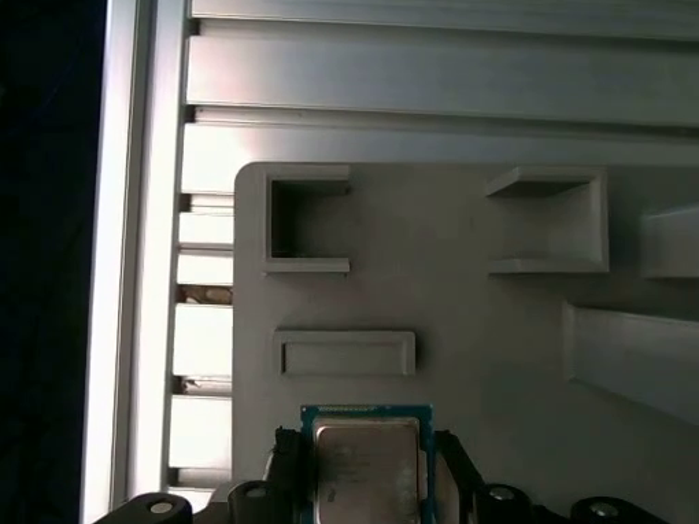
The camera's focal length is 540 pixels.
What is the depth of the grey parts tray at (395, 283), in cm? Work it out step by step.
Real span ~ 13.1 cm
Opposite edges: (486, 473), (492, 166)
Apparent span = sqrt((492 - 486)**2 + (473 - 166)**2) = 307 px
Distance = focal length * real span / apparent span = 540 * 13.1 / 307 = 23.0 cm
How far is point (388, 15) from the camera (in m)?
0.244
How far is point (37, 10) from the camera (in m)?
1.077
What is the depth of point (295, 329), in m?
0.229
